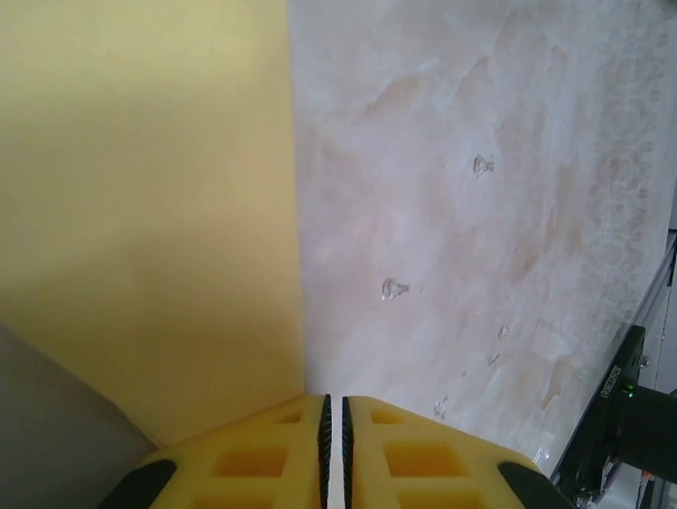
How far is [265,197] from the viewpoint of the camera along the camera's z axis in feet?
0.255

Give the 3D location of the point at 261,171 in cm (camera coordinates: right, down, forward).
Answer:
(-1.3, -1.4, 7.6)

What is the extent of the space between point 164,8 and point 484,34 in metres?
0.096

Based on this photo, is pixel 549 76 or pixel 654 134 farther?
pixel 654 134

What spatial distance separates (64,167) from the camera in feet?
0.179

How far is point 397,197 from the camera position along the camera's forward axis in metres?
0.107

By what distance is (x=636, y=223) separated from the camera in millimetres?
338

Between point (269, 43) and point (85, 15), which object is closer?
point (85, 15)

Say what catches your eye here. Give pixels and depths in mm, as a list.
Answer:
- sheet [141,207]: 62 mm

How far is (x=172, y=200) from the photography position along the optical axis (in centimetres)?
6.5

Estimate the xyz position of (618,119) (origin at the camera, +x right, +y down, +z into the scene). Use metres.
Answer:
(0.158, -0.076, 0.247)

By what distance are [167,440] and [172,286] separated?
0.083 ft

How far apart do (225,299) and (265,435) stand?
2.3 cm

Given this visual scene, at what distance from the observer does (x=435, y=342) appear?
0.133 meters

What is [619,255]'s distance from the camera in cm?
31.2

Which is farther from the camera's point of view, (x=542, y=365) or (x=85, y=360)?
(x=542, y=365)

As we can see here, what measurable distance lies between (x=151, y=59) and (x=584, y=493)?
401 millimetres

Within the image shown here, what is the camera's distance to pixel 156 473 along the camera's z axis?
6.0cm
